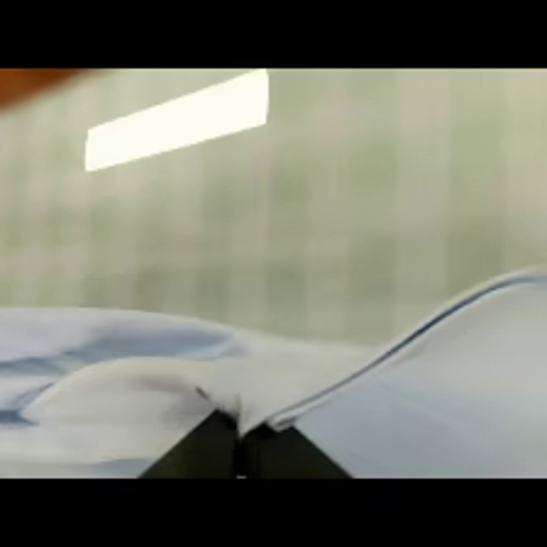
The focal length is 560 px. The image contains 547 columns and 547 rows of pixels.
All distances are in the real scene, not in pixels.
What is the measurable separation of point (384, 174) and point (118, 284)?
29.0cm

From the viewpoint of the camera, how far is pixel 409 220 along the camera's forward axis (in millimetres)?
431

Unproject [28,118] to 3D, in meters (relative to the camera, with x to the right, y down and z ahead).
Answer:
(-0.261, -0.233, 0.701)

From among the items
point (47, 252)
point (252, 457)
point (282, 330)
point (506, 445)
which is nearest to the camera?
point (252, 457)

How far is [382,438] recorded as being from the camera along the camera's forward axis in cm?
40.8

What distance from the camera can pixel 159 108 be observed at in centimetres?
58.1

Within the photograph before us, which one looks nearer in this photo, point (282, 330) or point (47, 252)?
point (282, 330)

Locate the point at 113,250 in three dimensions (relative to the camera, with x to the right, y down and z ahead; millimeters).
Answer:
(-130, -58, 592)

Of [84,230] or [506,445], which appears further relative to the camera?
[84,230]

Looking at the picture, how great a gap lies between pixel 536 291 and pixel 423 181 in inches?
4.46

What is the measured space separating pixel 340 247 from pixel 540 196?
5.76 inches

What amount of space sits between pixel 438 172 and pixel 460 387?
0.523ft

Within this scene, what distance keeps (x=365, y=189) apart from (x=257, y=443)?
1.093ft

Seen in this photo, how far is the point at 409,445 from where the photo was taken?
40.0cm

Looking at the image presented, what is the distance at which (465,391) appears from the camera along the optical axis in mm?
389

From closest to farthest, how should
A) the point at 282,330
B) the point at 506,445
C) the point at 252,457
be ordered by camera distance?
the point at 252,457, the point at 506,445, the point at 282,330

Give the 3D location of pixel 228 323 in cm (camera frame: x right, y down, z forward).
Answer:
(-0.8, 1.7, 50.9)

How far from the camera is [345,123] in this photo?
463 mm

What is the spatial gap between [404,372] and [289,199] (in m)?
0.179

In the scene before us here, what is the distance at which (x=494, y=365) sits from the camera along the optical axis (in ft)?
1.261

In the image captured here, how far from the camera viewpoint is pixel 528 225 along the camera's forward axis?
1.265ft

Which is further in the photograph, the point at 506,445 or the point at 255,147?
the point at 255,147

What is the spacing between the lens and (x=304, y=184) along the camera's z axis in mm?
481
